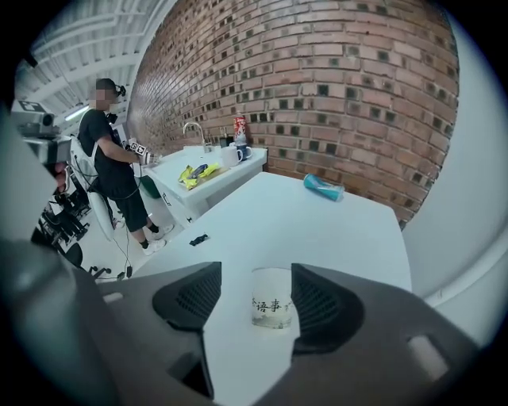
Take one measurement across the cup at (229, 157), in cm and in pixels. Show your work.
True span ≈ 10.8 cm
Opposite edges: (221, 157), (242, 157)
Apparent span = 242 - 221 = 21 px
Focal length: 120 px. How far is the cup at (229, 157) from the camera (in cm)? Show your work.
Depth = focal length · true span / apparent span = 120 · 10.8 / 21 = 61.7 cm
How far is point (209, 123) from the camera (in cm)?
77.0
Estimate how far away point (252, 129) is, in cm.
62.1
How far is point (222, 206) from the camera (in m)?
0.39
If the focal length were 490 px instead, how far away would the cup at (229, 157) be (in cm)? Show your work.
Depth = focal length · true span / apparent span = 490 · 10.8 / 21 = 252.0 cm
